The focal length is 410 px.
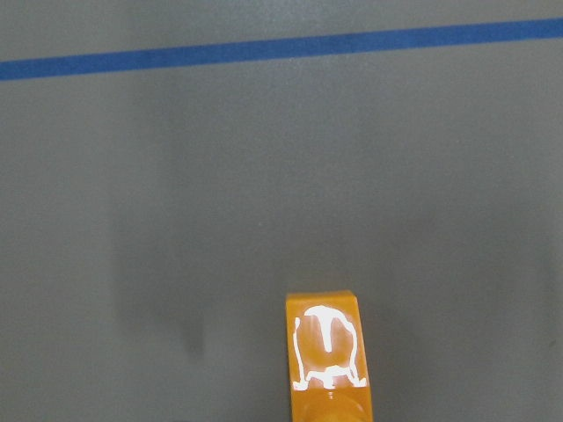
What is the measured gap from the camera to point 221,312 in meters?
0.198

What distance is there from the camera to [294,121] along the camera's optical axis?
0.660 feet

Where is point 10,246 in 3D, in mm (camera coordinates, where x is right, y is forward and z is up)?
(-135, 202, -18)

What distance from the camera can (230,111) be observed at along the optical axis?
7.96 inches

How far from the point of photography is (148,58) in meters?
0.204

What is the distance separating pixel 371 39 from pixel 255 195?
9.7 centimetres

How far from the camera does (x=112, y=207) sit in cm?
20.1

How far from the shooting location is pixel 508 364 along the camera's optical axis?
0.634 ft

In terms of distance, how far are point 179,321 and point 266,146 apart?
0.314ft

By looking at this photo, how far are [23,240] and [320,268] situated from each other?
0.485ft

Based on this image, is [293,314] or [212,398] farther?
[212,398]

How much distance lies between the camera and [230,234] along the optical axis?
0.199 m

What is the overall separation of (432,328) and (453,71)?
0.126 m

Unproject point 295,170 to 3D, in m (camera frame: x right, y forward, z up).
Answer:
(0.006, 0.200, 0.020)

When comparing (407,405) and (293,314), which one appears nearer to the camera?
(293,314)

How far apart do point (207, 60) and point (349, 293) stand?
134 mm

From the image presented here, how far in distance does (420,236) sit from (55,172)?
18.3cm

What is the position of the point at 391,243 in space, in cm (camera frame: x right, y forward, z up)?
(5.3, 19.7, -1.7)

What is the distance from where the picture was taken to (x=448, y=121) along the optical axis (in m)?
0.199

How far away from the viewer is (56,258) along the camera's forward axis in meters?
0.201
